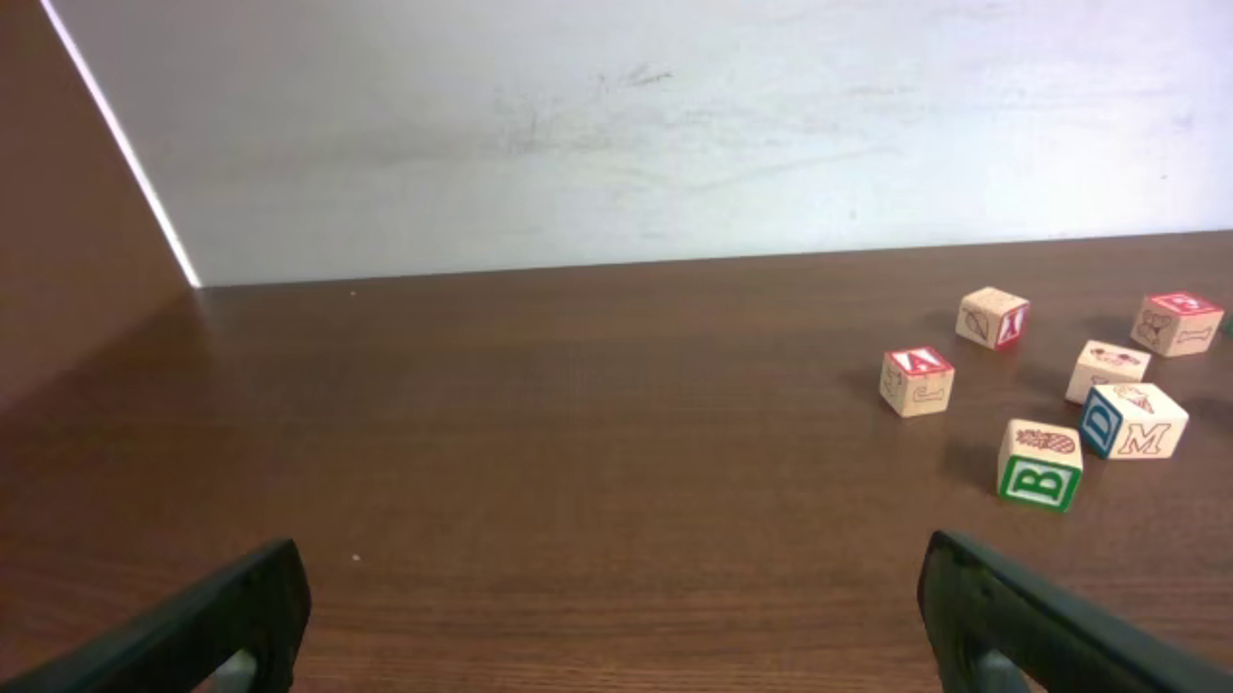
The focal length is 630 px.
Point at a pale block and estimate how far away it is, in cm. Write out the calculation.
Position in the image: (1131, 424)
Edge pixels: (1134, 385), (1134, 457)
Apparent size = 457 − 385 = 72 px
True size ≈ 3.8 cm
Distance from the camera = focal length × true size / apparent size = 630 × 3.8 / 72 = 33.2 cm
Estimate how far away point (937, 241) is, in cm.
59.9
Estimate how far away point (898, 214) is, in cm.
58.9
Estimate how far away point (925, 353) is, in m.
0.387
